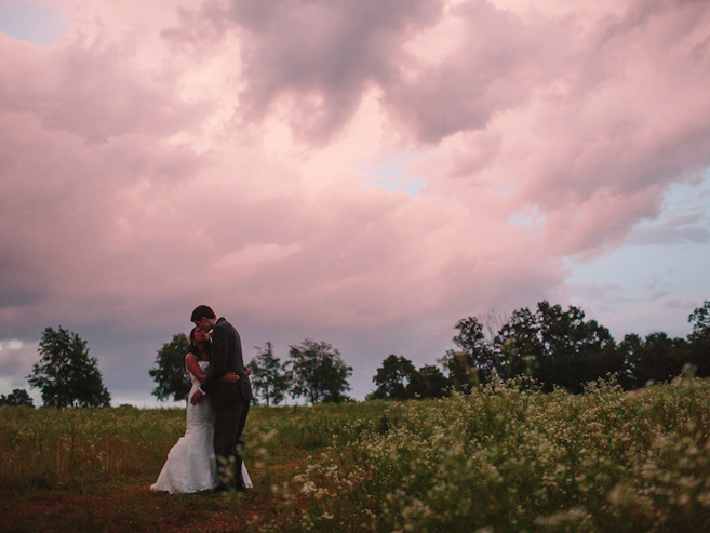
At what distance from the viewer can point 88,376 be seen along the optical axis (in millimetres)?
63201

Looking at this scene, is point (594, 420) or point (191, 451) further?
point (191, 451)

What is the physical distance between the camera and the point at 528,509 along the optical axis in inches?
191

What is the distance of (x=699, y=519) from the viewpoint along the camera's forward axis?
4437 millimetres

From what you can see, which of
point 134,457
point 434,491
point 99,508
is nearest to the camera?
point 434,491

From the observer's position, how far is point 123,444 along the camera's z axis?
11887 mm

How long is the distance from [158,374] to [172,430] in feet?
231

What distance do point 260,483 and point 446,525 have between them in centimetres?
485

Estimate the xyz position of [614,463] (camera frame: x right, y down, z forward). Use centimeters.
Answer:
(277, 211, 528)

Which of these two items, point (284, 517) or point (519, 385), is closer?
point (284, 517)

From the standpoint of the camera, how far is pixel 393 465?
20.5 feet

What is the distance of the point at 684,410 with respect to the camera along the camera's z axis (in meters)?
7.22

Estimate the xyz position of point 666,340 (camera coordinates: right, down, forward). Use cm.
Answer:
(4744, 1127, 7538)

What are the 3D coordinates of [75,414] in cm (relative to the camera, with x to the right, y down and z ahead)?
(-1166, 619, 2046)

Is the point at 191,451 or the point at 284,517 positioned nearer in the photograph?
the point at 284,517

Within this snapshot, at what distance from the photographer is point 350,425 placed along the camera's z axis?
40.2 feet

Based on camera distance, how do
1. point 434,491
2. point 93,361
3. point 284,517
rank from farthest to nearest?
1. point 93,361
2. point 284,517
3. point 434,491

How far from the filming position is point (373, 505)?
574cm

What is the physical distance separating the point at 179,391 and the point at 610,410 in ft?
254

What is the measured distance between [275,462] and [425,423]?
4.58 meters

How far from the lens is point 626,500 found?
10.5 ft

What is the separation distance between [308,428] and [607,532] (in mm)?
10469

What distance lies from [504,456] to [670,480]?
1.56 m
